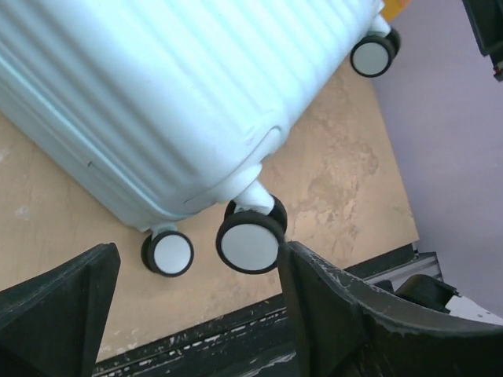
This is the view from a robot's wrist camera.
Which way should the camera pan to push the luggage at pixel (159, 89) out of the frame as quickly as possible: left or right?
Right
Copying the photo's arrangement of the luggage and the twin black wheel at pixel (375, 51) onto a shelf, which side would the twin black wheel occupy, left or right?
Right
If this photo were printed and then turned round through a half circle, which side would the twin black wheel be on, right or left?
Left
